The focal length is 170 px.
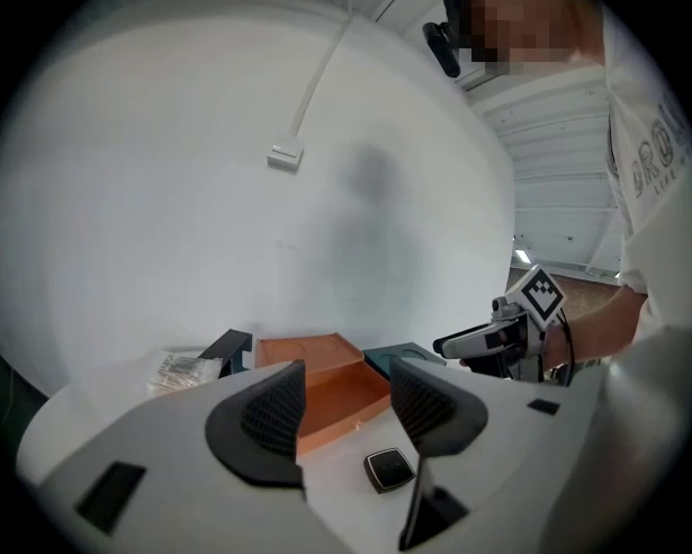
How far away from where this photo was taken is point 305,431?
0.763 ft

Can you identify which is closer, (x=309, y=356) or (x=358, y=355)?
(x=309, y=356)

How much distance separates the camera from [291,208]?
449 mm

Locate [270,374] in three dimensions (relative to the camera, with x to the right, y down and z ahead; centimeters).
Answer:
(-4.5, 5.7, 8.7)

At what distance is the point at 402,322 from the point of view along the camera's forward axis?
0.699 m

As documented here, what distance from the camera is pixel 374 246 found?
1.897 ft

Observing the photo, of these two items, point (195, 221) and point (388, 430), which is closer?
point (388, 430)

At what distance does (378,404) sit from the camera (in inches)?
11.36

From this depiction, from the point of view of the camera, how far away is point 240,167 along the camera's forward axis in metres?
0.369

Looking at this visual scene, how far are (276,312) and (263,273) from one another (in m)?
0.122

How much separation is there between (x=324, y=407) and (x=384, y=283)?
1.466ft

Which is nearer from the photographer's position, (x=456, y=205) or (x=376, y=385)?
(x=376, y=385)

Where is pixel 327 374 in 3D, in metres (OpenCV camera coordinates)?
(-0.041, 0.224, 0.357)

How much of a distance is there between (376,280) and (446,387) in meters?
0.550

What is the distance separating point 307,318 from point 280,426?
45.6 centimetres

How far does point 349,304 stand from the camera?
1.884 ft

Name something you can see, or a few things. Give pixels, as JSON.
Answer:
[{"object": "compact", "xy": [386, 467]}]

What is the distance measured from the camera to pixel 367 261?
1.896 ft
